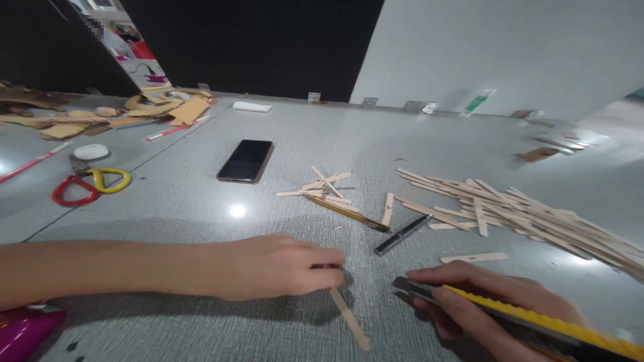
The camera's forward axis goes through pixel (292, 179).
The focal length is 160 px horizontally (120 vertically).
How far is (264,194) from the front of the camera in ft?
0.934

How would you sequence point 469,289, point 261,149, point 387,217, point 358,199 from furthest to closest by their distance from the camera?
point 261,149, point 358,199, point 387,217, point 469,289

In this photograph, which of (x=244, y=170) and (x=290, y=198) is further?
(x=244, y=170)

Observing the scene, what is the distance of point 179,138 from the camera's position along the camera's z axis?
1.374ft

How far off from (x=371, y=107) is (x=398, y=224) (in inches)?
24.30

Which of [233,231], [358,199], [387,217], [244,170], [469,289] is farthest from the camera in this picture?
[244,170]

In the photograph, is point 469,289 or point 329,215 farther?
point 329,215

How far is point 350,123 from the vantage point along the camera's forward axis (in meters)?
0.512

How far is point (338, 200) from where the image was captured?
27.9cm

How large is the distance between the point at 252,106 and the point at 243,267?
0.641 m

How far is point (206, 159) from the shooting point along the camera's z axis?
35.9 cm

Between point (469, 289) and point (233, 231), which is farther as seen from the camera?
point (233, 231)

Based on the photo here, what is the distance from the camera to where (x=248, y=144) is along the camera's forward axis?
0.385 meters

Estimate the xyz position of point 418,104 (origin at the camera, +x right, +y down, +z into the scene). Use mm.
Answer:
(467, -370, 605)

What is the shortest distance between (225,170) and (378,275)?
32.3 centimetres

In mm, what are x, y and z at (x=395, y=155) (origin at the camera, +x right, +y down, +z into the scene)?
(243, -77, 387)

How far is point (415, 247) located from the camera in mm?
223

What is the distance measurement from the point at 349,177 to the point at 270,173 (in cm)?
15.6

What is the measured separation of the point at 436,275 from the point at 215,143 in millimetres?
472

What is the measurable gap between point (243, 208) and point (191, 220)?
3.06 inches

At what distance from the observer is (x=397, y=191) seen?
0.299 meters

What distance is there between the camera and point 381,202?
27.9 cm

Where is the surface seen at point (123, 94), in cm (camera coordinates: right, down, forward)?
(-63.4, -42.0, 60.9)
